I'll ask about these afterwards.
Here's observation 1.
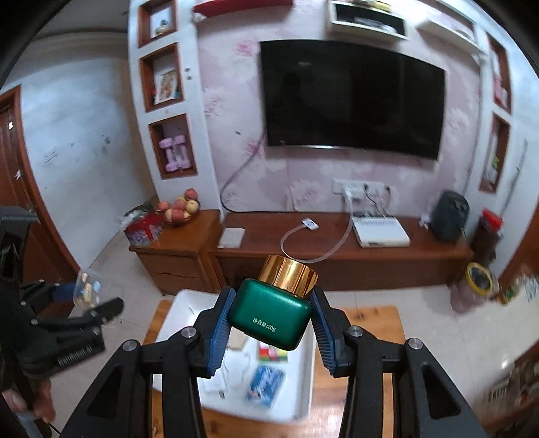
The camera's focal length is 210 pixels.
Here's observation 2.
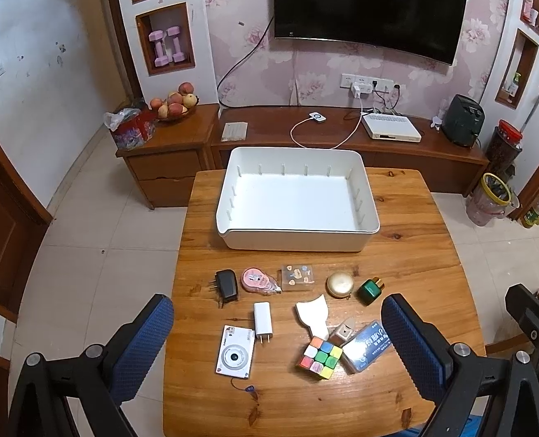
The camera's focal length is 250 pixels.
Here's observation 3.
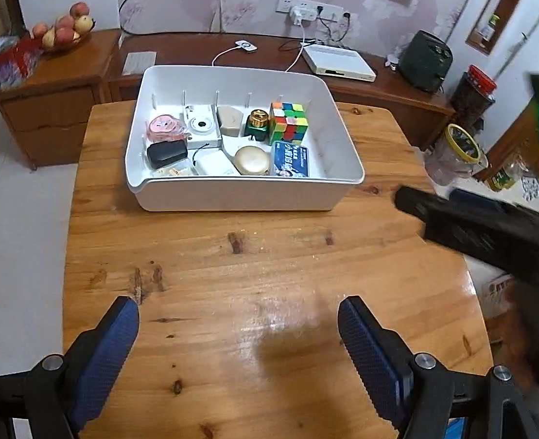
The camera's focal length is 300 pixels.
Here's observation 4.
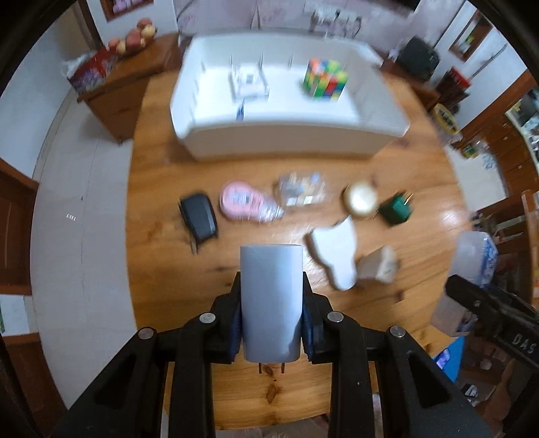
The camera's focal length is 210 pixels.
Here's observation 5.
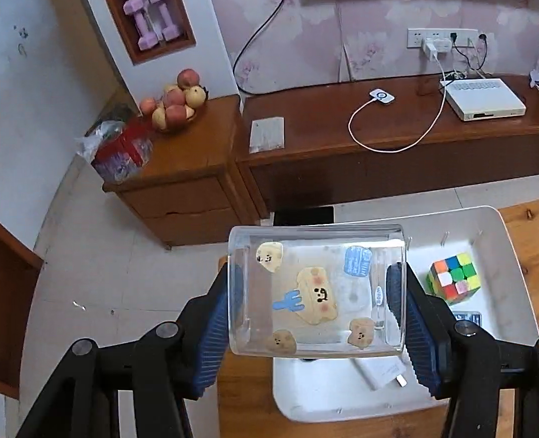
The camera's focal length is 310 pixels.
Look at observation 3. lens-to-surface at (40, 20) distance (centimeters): 74.9
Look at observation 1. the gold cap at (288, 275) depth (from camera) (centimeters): 10.9
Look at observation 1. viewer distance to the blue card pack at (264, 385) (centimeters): 31.2
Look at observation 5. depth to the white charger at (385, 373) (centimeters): 31.1
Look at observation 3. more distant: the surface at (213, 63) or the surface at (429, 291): surface at (213, 63)
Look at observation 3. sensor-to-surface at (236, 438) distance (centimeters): 26.5
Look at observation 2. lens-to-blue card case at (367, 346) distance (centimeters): 35.1
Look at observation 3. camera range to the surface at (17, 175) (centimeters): 98.8
